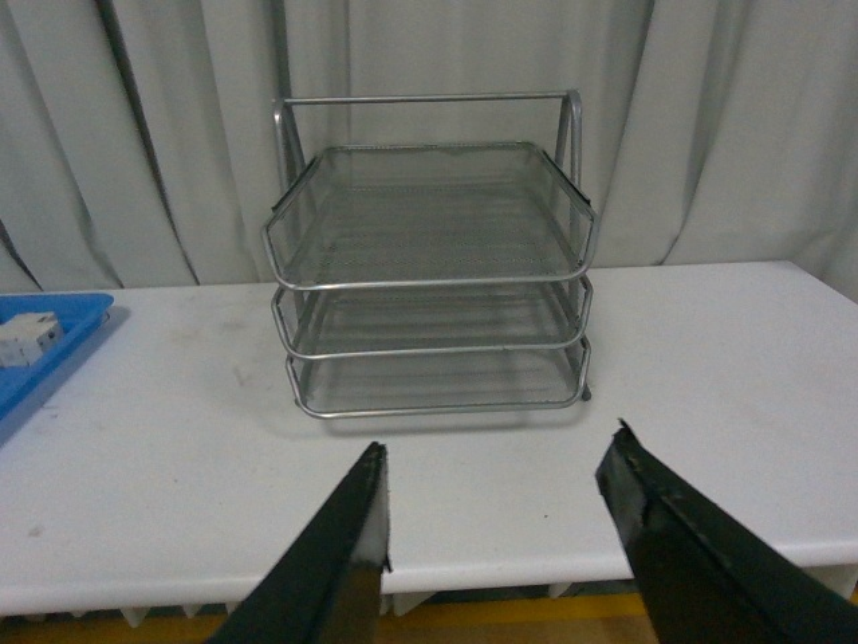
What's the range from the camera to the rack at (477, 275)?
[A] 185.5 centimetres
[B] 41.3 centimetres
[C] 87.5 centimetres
B
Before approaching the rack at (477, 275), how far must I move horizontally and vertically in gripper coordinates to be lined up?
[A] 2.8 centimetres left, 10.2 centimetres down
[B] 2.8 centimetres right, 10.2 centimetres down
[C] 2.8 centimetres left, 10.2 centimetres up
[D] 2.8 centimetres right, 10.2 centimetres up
B
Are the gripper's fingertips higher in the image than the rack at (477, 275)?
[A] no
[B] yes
A
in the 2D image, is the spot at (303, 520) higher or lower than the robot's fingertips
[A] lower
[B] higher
A
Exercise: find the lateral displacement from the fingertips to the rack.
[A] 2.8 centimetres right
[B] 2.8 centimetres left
A
